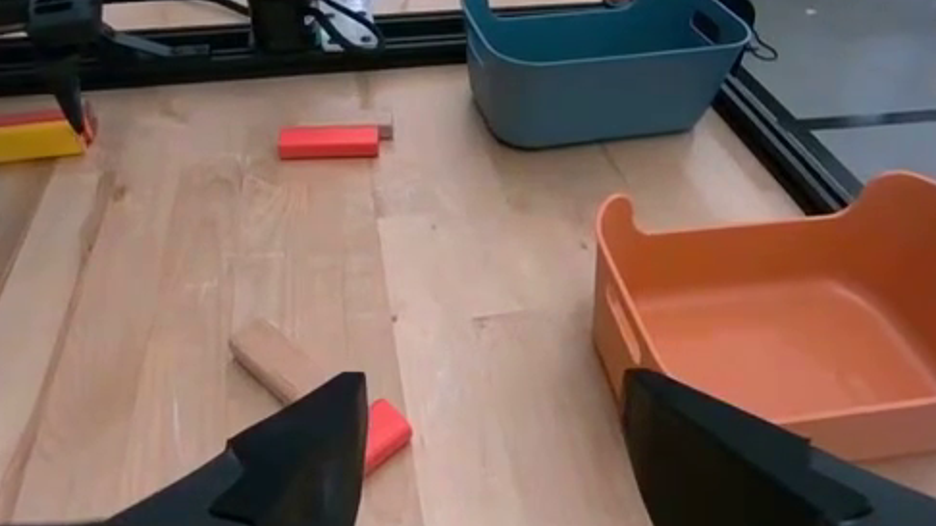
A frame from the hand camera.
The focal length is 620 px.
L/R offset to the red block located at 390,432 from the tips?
left 1.4 in
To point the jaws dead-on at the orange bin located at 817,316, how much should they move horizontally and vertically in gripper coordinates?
right 8.3 in and down 3.4 in
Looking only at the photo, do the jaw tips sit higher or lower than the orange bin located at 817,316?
lower
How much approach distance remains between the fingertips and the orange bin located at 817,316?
approx. 9.5 in
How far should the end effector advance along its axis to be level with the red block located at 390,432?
approx. 6.3 in
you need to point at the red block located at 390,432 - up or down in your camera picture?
down
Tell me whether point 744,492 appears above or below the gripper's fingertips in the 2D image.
below
